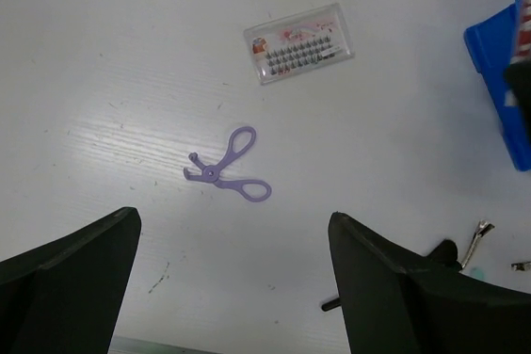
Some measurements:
1. How far should you strafe to line up with the blue divided tray located at (490, 39)?
right by 28.2 cm
2. How far is the lilac scissors located at (212, 172) from where the fingertips are?
26.6 cm
